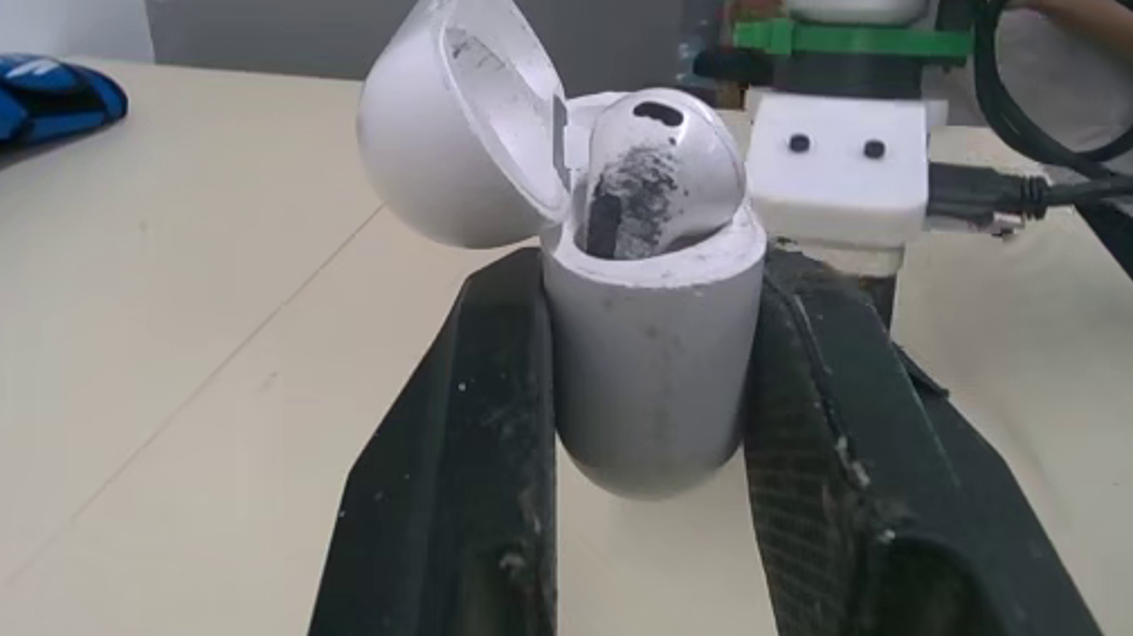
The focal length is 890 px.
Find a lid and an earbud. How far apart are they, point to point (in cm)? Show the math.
Lid: at (464, 102), depth ≈ 7.5 cm
Earbud: at (664, 174), depth ≈ 7.6 cm
Difference across the image ≈ 1.8 cm
Depth difference = 7.6 - 7.5 = 0.1 cm
Distance = √(difference across the image² + depth difference²) = √(1.8² + 0.1²) = 1.8 cm
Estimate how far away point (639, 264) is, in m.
0.074
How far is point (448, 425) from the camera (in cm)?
6.4
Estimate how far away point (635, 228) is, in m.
0.076
